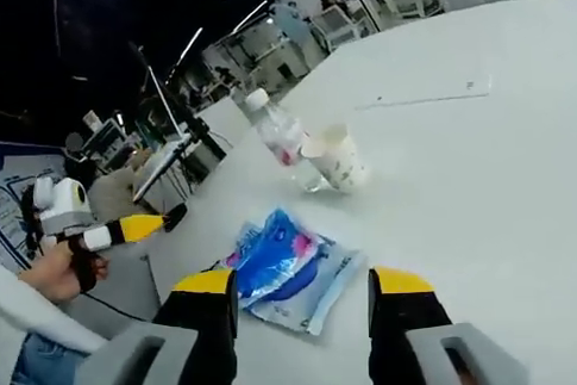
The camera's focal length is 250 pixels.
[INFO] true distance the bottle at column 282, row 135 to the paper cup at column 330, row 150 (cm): 7
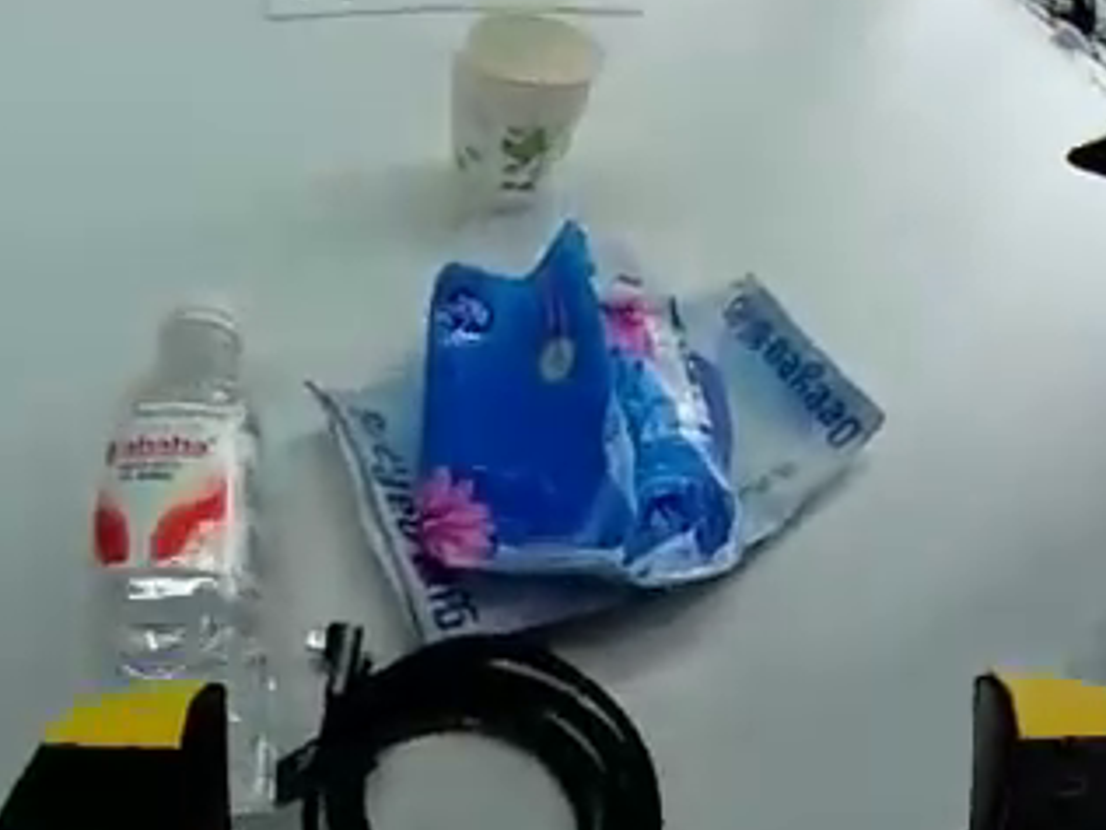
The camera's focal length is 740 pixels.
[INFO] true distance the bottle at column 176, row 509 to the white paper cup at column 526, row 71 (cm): 23
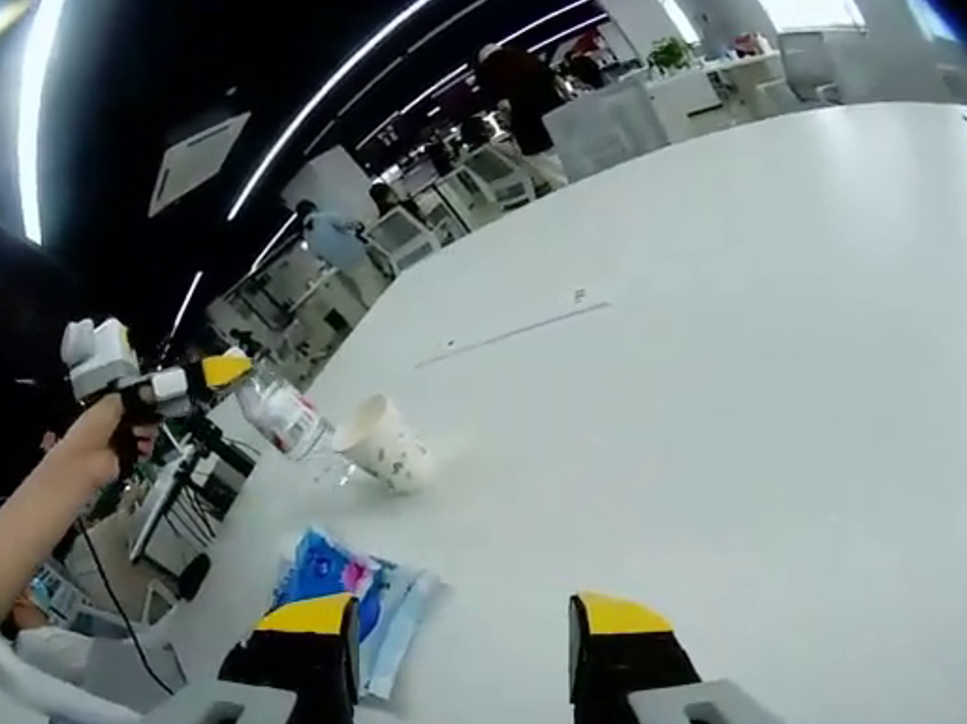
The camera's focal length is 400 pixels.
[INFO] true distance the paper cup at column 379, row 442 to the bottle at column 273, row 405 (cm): 11
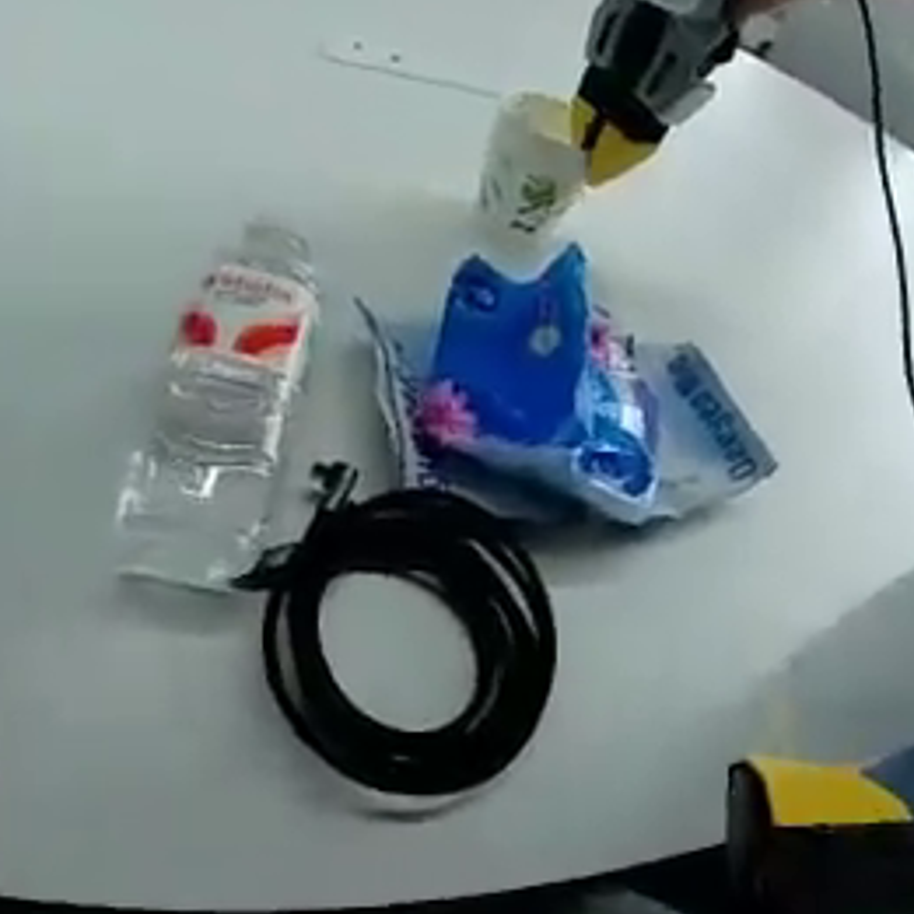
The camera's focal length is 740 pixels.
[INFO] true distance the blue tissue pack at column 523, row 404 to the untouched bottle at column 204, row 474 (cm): 14
